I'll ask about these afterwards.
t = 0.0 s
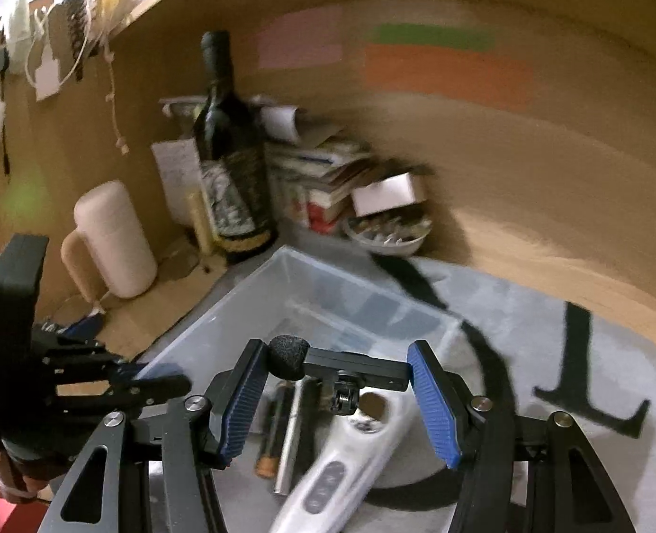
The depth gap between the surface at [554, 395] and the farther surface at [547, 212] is 3.5 in.
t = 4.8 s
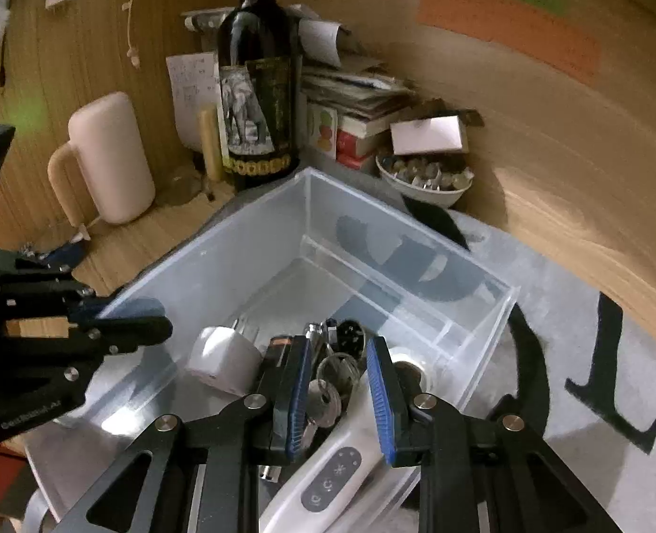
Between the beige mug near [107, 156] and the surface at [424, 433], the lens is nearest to the surface at [424, 433].
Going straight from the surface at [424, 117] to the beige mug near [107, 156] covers 13.0 in.
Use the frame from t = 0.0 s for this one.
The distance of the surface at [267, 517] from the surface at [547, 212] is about 16.5 in.
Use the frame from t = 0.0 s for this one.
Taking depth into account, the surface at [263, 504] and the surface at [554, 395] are 10.6 in apart.
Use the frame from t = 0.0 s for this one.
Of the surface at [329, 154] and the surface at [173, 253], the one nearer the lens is the surface at [329, 154].
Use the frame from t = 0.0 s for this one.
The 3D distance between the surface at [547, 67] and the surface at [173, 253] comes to 22.3 in.
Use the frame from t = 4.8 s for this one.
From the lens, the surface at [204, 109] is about 11.4 in away.
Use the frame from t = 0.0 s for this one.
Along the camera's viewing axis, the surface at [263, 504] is 6.1 in out.
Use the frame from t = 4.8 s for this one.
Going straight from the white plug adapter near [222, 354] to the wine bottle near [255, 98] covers 7.9 in.
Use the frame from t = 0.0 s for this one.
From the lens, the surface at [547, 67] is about 7.4 in away.
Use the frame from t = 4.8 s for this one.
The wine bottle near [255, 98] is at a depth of 8.4 in.
